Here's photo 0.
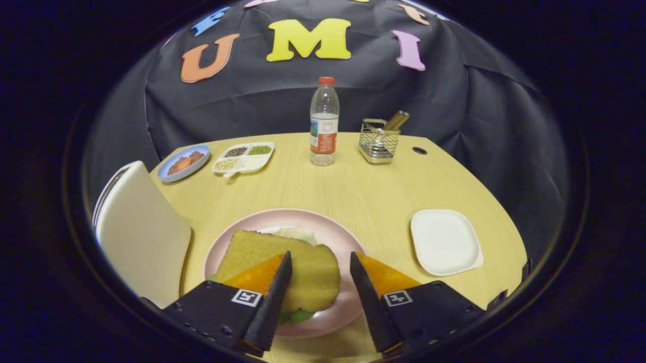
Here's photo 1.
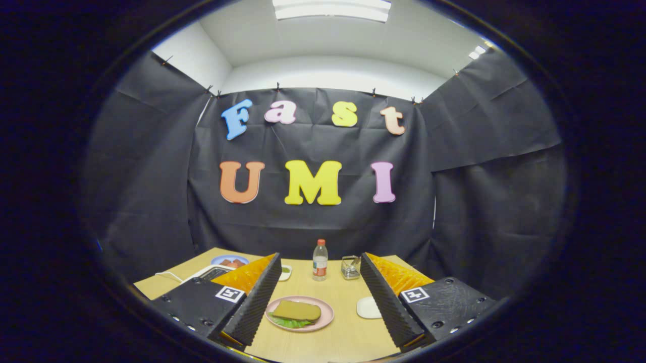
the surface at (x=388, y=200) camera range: 105.2cm
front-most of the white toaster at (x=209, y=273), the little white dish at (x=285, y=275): the white toaster
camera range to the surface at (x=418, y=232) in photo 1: 100.9cm
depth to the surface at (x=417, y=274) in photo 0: 16.5cm
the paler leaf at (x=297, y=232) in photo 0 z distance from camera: 21.8cm
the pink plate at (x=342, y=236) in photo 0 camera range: 20.7cm
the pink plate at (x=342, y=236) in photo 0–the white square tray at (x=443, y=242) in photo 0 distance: 17.7cm
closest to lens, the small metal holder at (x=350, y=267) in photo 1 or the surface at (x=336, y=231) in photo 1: the small metal holder at (x=350, y=267) in photo 1
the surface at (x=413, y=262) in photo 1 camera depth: 98.6cm
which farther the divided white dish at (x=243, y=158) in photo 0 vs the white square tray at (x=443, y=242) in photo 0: the divided white dish
